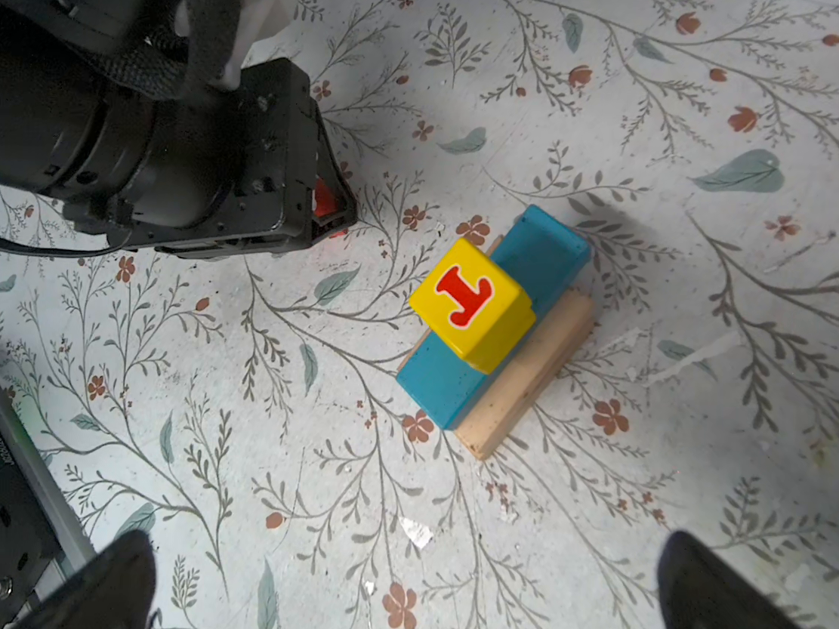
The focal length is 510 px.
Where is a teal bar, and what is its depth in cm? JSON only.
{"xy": [542, 257], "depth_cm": 20.2}
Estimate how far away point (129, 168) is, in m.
0.167
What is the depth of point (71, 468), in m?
0.332
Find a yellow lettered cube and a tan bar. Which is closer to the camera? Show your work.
Yellow lettered cube: at (472, 303), depth ≈ 16.7 cm
Tan bar: at (534, 369), depth ≈ 20.6 cm
Compare the depths: 16.7 < 20.6
Closer: yellow lettered cube
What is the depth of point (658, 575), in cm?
9.8
